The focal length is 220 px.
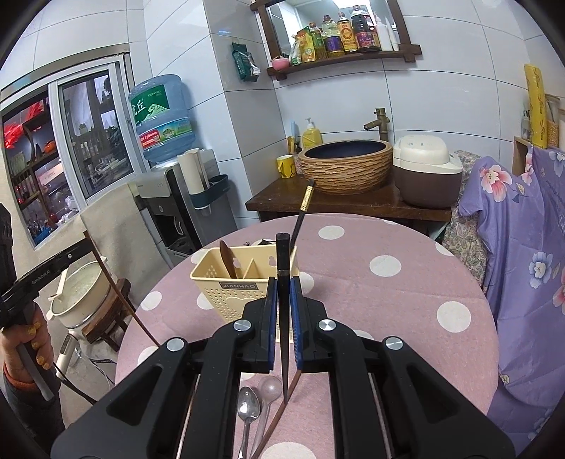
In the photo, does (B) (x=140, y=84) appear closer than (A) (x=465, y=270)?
No

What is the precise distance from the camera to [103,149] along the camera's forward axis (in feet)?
2.554

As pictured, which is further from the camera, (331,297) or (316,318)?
(331,297)

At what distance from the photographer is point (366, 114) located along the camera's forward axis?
88.0cm

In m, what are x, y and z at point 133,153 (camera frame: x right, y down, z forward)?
(-0.772, -0.385, 0.882)

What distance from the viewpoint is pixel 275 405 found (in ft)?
0.743

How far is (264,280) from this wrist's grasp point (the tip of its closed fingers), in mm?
117

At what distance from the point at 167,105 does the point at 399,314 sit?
39.50 inches

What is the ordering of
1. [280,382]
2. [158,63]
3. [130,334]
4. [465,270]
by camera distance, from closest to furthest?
[280,382], [465,270], [130,334], [158,63]

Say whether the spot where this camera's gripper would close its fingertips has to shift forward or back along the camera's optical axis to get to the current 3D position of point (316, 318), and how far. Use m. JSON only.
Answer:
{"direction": "back", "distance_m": 0.046}

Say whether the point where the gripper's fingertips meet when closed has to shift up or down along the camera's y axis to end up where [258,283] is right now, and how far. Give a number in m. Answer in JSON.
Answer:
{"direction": "down", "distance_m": 0.028}

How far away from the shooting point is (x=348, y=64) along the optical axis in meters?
0.773

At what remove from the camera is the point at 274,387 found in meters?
0.252

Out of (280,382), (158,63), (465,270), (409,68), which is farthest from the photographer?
(158,63)

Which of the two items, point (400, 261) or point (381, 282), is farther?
point (400, 261)

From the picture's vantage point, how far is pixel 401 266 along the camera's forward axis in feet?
1.312

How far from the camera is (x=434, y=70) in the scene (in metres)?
0.588

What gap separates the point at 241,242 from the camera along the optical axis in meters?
0.630

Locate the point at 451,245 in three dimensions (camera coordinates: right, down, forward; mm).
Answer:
(540, 56, 542)

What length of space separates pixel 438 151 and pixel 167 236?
3.923ft

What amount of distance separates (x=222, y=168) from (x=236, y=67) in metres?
0.479

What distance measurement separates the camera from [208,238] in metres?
0.956

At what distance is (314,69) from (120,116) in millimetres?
1008

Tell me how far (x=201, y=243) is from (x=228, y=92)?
66.4cm

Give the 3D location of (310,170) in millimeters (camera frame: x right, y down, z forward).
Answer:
(99, -202, 747)

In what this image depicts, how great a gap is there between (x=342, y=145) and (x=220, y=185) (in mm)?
569

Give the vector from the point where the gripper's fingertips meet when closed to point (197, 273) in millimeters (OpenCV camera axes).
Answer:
(-122, 28, 157)
